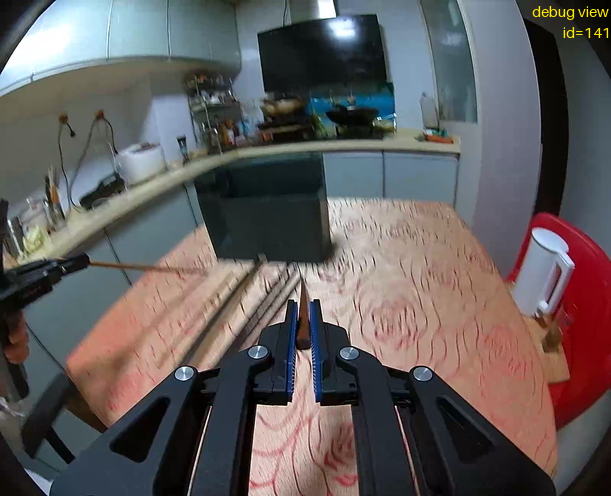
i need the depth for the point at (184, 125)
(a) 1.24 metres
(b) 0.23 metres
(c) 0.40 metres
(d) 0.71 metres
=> (a) 1.24 metres
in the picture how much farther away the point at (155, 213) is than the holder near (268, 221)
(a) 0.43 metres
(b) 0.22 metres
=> (a) 0.43 metres
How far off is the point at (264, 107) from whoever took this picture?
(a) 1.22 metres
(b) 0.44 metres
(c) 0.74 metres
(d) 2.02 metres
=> (a) 1.22 metres
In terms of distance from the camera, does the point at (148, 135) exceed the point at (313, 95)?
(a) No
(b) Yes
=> (a) No
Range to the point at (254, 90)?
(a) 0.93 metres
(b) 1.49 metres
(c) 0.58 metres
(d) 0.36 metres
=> (b) 1.49 metres
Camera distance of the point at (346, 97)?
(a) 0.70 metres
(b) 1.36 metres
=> (b) 1.36 metres
